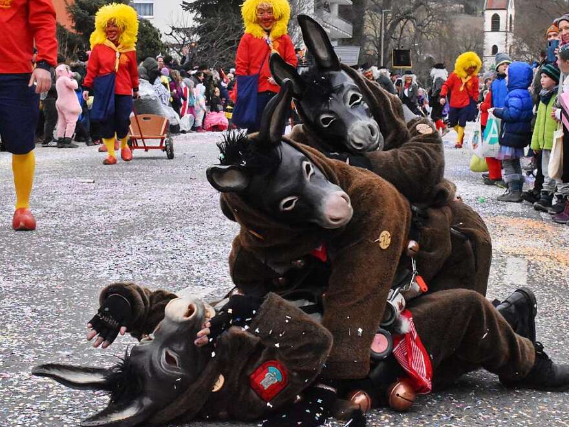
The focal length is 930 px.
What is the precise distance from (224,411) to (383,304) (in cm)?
60

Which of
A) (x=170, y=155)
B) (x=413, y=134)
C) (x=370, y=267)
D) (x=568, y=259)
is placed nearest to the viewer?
(x=370, y=267)

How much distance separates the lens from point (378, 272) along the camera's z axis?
9.43 feet

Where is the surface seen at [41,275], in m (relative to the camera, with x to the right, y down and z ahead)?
(-1.44, 0.37, 5.52)

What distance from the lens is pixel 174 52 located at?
3924cm

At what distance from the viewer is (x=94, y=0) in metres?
30.0

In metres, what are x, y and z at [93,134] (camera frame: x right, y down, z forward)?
(-3.93, -1.63, 19.10)

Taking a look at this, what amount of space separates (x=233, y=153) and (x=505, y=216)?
21.8 ft

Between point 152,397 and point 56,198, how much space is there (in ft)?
22.4

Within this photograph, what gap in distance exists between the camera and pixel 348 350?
283 cm

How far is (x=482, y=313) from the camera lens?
3.10 m

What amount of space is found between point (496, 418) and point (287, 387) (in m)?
0.77

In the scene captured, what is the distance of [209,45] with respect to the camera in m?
37.8

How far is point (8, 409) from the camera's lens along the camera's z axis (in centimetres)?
313

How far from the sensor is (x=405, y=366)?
9.84 ft

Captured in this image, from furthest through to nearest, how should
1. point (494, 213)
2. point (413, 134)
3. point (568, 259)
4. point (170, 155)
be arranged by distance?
1. point (170, 155)
2. point (494, 213)
3. point (568, 259)
4. point (413, 134)

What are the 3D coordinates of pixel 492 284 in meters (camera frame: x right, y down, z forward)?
(1.24, 0.43, 5.50)

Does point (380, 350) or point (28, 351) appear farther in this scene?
point (28, 351)

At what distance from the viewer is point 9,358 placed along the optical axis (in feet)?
12.3

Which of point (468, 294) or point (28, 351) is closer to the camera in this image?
point (468, 294)

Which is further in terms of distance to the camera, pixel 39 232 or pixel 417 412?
pixel 39 232

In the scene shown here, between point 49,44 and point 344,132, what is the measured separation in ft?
14.0

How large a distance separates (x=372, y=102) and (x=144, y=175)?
8952 mm
